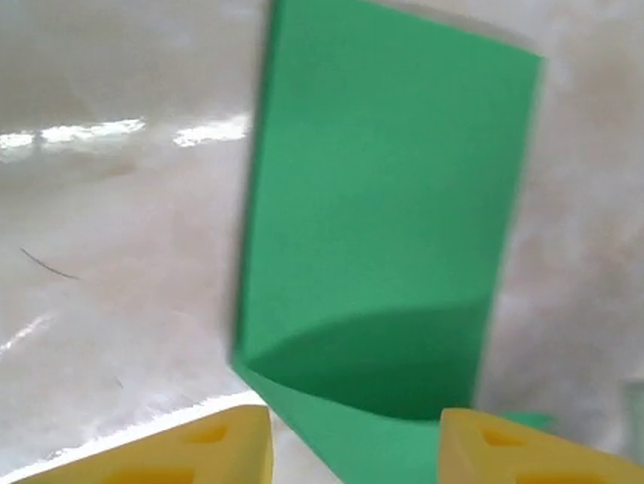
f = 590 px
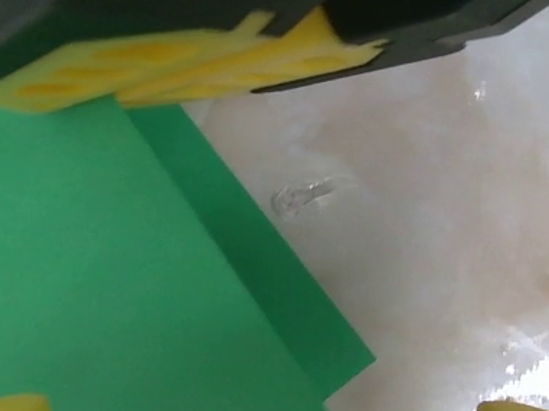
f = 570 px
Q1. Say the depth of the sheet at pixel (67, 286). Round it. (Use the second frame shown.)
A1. Roughly 10 centimeters from the viewpoint.

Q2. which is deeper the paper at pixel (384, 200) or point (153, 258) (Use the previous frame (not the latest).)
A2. The paper at pixel (384, 200) sits farther back.

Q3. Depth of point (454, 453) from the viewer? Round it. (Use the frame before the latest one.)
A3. Looks like 8 centimeters.

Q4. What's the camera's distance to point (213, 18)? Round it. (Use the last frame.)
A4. That's 5 centimeters.

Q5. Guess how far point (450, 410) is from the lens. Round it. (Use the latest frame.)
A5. The camera is 13 centimeters from point (450, 410).

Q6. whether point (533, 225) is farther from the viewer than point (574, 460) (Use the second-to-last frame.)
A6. Yep.

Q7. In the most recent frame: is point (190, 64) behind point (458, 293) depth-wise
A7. Nope.

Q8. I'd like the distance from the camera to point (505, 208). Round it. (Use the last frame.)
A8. Approximately 13 centimeters.

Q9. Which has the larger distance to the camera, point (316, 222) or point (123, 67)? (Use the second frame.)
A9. Point (316, 222), it's more distant.

